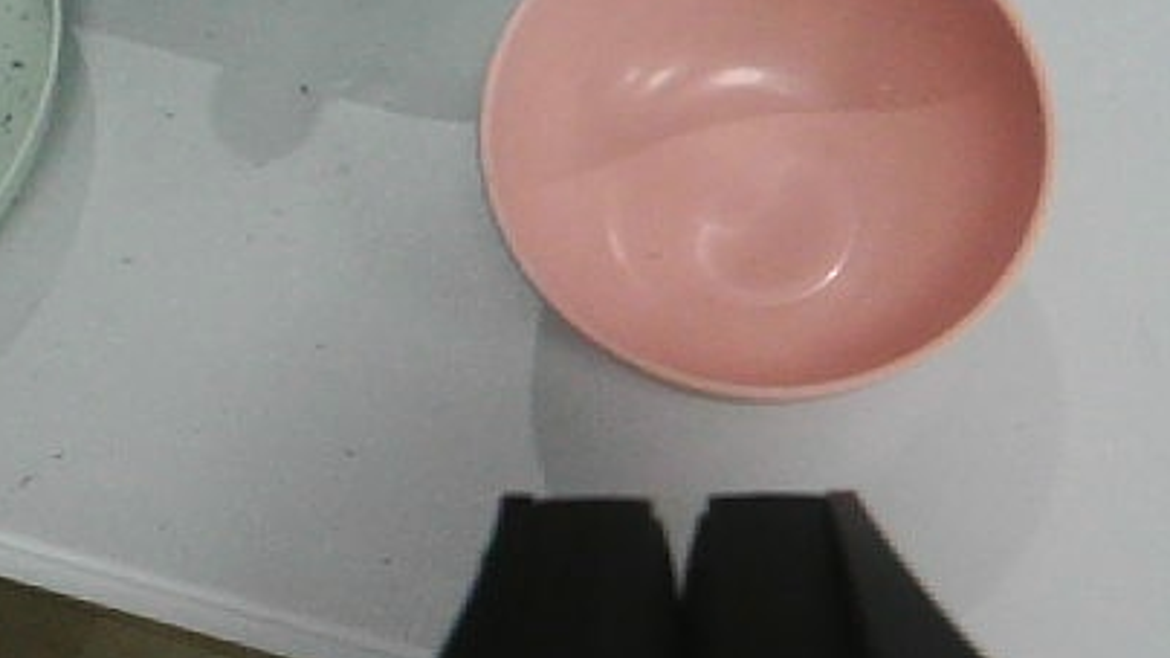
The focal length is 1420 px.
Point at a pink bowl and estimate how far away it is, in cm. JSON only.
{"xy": [768, 105], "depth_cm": 39.0}
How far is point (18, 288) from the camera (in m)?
0.38
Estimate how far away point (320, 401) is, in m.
0.37
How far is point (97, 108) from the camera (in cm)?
40.1
